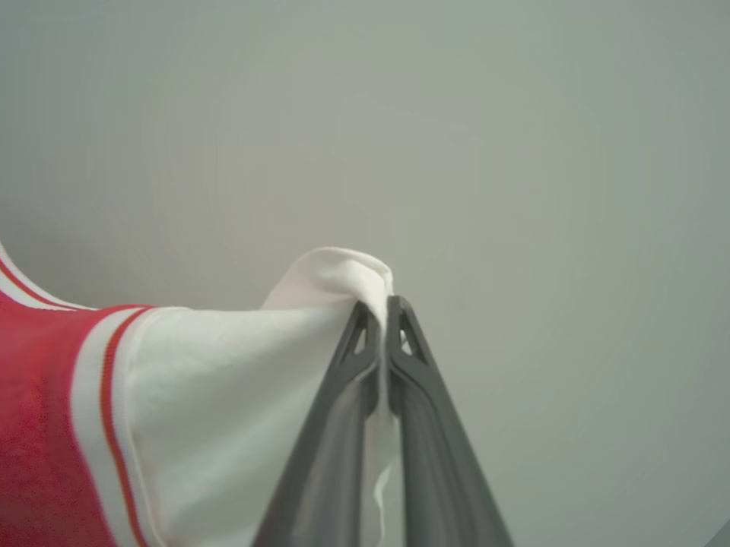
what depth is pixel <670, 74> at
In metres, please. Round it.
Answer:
The camera is 0.28 m from pixel <670, 74>.
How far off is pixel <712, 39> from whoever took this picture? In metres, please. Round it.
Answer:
Looks like 0.27 m.
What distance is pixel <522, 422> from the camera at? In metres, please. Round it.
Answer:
It's 0.35 m away.
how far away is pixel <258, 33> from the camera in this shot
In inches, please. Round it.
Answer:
Pixel <258, 33> sits about 11 in away.
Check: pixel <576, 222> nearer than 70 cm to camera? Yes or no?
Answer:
yes
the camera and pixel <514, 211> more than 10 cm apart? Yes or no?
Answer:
yes
